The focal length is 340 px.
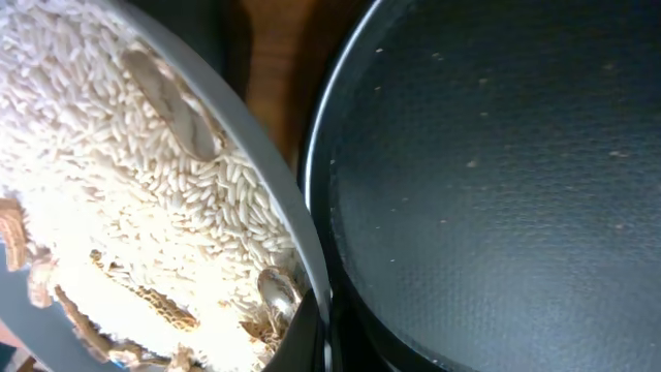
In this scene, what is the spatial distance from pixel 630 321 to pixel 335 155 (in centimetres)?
21.7

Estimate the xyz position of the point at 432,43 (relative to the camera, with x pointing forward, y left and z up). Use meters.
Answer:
(0.170, -0.051, 0.073)

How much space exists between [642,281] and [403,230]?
144 mm

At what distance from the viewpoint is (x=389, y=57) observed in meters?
0.18

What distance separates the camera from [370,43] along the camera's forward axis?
17.6 centimetres

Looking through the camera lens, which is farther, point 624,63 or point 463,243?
point 463,243

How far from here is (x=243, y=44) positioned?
0.19m

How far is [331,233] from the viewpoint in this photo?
235 millimetres

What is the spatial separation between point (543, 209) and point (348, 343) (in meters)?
0.18

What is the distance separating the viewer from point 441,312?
0.24 metres

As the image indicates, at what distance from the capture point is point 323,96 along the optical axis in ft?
0.63

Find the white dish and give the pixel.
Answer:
(271, 196)

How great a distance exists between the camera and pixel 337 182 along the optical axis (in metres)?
0.22

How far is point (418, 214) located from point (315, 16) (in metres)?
0.13

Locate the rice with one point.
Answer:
(135, 196)

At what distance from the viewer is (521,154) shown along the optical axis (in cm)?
18.4

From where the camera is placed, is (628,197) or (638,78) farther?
(628,197)

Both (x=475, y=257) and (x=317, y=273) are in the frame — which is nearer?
(x=317, y=273)

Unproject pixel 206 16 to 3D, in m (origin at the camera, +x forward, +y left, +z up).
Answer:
(0.188, 0.071, 0.097)
